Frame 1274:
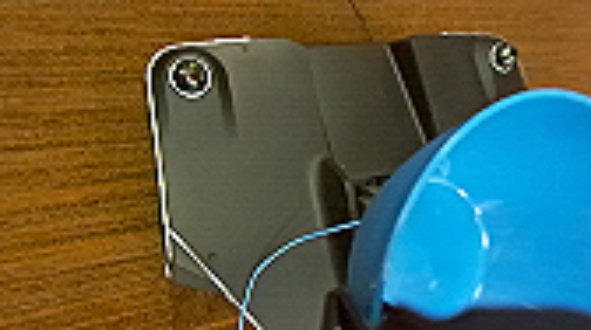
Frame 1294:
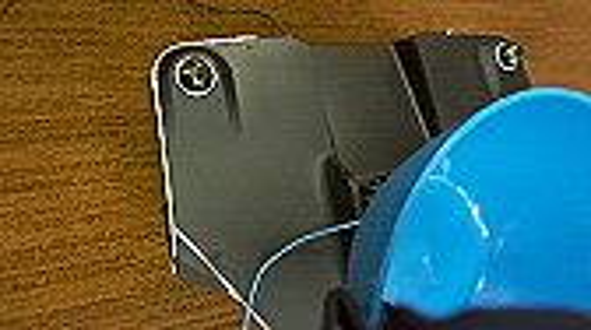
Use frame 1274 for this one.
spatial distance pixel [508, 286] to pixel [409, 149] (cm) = 36.7
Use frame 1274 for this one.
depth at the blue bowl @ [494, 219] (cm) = 17.7
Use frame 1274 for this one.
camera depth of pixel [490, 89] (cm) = 55.9
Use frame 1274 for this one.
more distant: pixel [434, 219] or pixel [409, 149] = pixel [409, 149]
